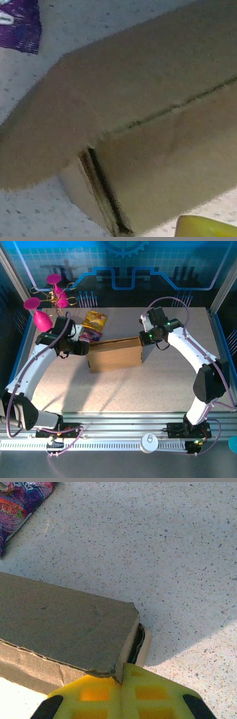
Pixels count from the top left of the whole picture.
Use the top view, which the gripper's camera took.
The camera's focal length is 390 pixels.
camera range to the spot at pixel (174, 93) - 9.4 cm
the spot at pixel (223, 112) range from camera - 13.1 cm
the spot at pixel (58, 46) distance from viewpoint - 28.1 cm
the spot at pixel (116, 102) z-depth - 9.6 cm
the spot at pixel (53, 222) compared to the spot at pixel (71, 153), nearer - the spot at pixel (71, 153)
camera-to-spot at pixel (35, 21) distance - 26.1 cm
